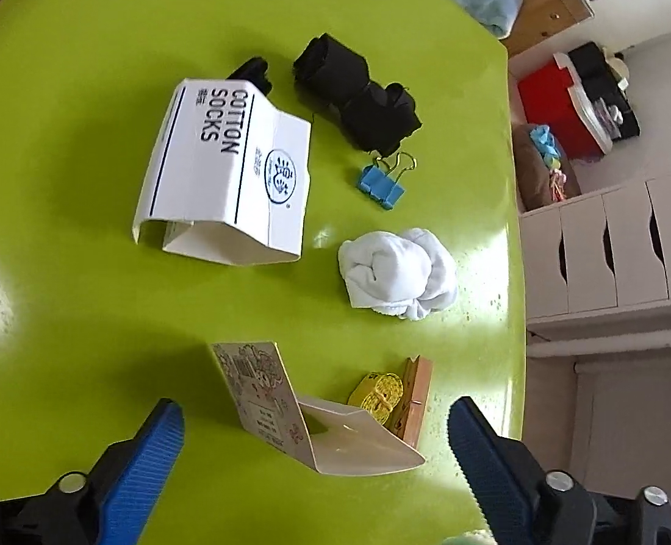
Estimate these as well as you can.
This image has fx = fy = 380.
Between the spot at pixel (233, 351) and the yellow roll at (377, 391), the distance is 0.081m.
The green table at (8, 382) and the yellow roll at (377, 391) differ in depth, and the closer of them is the green table.
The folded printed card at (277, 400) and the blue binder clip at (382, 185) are 0.146m apart.
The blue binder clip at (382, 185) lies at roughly 0.213m from the camera.
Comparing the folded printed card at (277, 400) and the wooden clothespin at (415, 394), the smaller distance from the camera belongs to the folded printed card.
